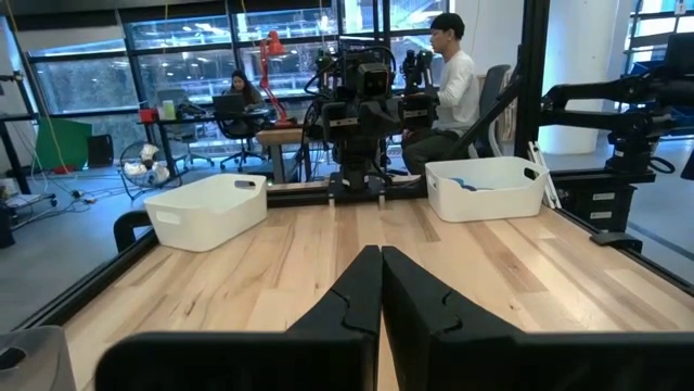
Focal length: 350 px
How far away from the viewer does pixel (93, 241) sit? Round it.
281 centimetres, roughly.
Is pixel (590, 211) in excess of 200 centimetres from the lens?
No.
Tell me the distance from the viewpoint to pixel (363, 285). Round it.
I'd estimate 8 centimetres.
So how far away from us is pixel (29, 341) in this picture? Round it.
The camera is 28 centimetres from pixel (29, 341).
